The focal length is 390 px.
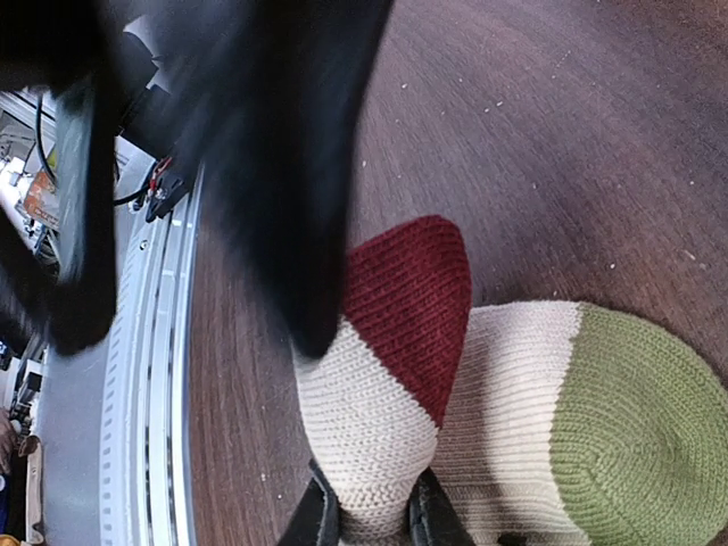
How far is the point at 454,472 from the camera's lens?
81 millimetres

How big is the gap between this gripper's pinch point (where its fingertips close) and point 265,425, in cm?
5.7

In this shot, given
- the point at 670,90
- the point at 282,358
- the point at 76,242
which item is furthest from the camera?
the point at 282,358

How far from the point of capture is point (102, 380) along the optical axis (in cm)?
24.9

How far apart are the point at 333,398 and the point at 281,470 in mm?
70

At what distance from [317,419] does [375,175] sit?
0.10m

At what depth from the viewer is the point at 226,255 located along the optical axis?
194 millimetres

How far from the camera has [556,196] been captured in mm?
99

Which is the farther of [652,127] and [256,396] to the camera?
[256,396]

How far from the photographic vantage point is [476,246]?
10.9cm

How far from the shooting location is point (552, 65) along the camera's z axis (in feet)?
0.38

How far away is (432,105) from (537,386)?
0.369ft

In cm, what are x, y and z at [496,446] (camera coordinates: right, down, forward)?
(2.8, 3.9, 7.7)

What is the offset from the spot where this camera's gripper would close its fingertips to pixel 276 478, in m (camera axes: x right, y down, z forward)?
(-0.034, 0.018, 0.027)

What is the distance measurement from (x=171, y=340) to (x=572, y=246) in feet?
0.67

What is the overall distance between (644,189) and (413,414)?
0.269ft

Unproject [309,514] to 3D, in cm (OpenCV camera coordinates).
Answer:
(-1.2, 4.9, 6.6)

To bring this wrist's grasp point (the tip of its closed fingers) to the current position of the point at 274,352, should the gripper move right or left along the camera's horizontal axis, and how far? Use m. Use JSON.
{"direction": "left", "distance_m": 0.038}

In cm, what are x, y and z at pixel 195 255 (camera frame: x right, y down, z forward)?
(-10.5, -0.9, 21.7)

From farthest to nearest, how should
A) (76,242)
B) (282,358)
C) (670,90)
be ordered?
(282,358), (670,90), (76,242)

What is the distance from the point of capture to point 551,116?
0.11m

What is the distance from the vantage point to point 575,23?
11.4cm

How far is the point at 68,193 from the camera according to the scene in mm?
61

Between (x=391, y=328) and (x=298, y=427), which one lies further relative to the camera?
(x=298, y=427)

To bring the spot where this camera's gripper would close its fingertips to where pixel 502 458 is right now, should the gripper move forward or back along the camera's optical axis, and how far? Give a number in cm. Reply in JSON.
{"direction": "back", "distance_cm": 1.7}
